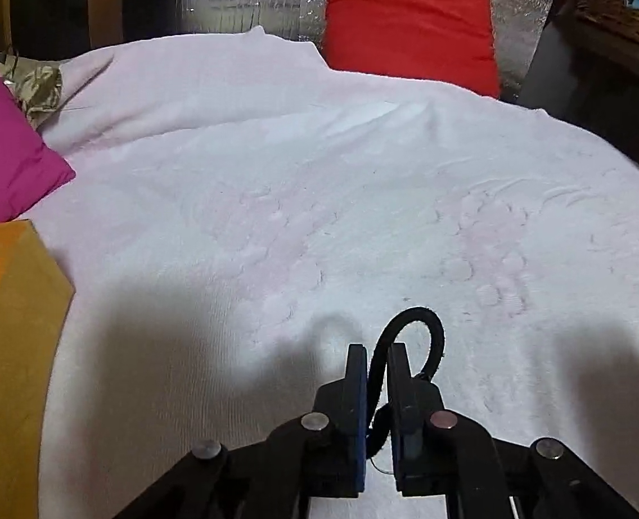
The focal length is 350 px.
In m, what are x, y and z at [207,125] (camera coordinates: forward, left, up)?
(0.373, 0.137, 0.157)

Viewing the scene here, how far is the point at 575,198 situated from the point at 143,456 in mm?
434

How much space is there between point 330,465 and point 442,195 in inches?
9.97

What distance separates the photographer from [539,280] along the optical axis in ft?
0.695

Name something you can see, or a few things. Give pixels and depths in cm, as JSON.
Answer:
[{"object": "pale pink bedspread", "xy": [371, 193], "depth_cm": 27.1}, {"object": "red pillow", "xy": [410, 19], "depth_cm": 57.8}]

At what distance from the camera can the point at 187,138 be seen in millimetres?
349

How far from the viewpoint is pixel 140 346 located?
0.559 ft

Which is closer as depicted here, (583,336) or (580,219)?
(583,336)

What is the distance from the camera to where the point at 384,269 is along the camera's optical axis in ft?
0.713

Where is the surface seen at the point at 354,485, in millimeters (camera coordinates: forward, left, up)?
(59, -6, -46)

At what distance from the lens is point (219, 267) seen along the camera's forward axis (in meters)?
0.213

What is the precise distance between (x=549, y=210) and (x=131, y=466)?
375 millimetres

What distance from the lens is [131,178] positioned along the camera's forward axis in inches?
11.50

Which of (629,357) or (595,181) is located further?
(595,181)

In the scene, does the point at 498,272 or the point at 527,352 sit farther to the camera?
the point at 498,272

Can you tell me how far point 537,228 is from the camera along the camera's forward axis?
25.2 cm

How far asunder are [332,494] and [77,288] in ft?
0.712

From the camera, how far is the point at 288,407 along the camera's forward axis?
155mm
